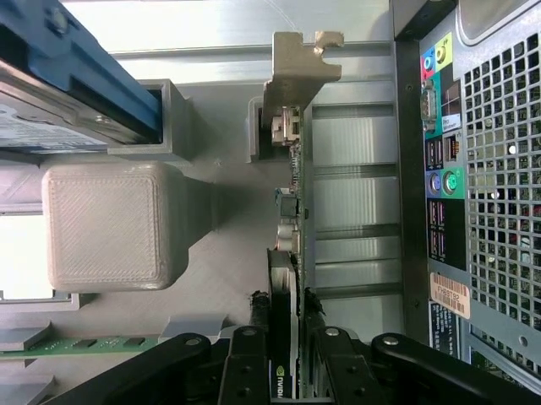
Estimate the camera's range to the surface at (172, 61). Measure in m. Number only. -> 0.214
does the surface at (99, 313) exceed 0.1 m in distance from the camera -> Yes
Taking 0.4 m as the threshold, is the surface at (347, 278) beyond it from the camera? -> No
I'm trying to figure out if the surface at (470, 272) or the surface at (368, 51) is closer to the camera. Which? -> surface at (470, 272)
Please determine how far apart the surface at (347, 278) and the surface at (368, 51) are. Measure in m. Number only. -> 0.151
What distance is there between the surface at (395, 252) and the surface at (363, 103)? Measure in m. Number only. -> 0.101
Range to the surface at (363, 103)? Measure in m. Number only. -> 0.217
